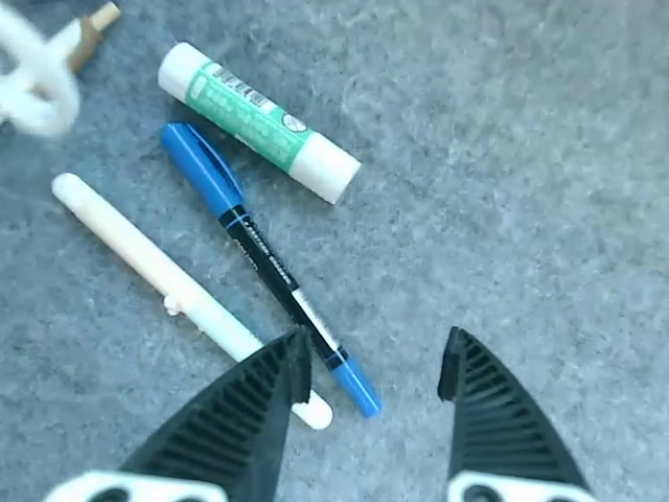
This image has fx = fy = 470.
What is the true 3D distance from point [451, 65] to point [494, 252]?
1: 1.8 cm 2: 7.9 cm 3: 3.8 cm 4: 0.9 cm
2
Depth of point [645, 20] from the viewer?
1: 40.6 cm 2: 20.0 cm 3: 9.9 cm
2
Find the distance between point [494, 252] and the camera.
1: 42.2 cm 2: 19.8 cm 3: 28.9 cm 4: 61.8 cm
2
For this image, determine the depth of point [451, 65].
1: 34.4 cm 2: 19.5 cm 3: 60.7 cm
2
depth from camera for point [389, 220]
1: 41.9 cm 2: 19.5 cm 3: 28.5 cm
2
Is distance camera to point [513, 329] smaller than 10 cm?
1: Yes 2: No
2
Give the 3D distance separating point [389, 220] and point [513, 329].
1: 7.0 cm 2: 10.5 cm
1
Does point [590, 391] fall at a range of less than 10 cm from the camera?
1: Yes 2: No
2
